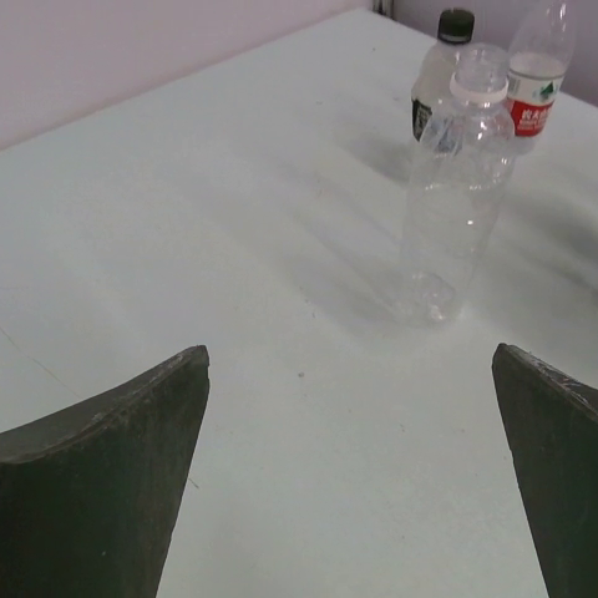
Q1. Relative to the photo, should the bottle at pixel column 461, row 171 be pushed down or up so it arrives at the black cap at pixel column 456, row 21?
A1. up

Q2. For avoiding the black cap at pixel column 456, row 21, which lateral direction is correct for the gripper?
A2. left

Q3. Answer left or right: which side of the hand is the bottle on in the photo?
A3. right

